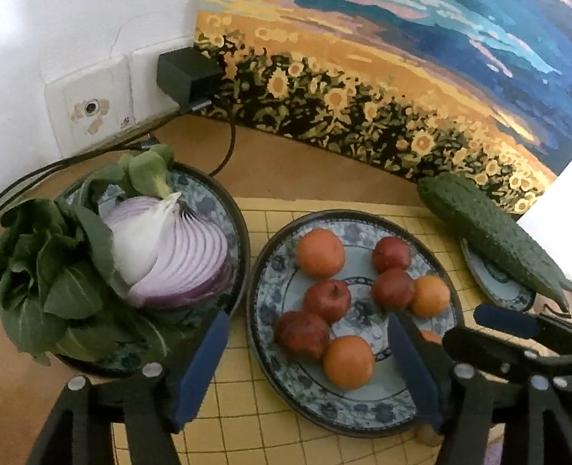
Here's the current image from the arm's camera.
Question: What's the additional depth of the blue-patterned plate at (268, 294) compared with the red onion at (171, 248)? In cm, please.
Answer: 4.2

Question: What's the additional depth of the painting at (410, 42) compared with the point at (186, 430)? In cm, please.
Answer: 7.3

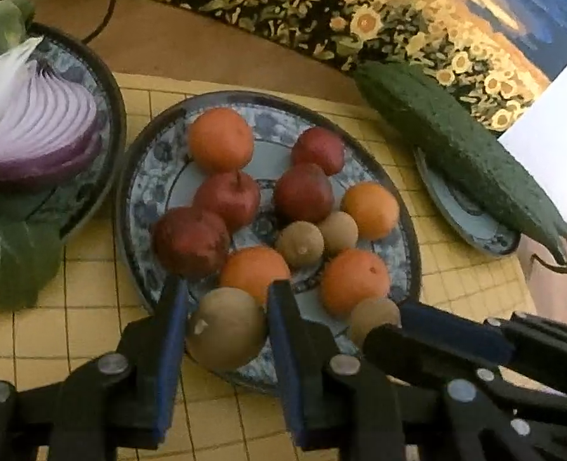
Question: What's the additional depth of the blue patterned fruit plate at (144, 214) compared with the brown kiwi at (227, 328)? In cm, please.
Answer: 5.2

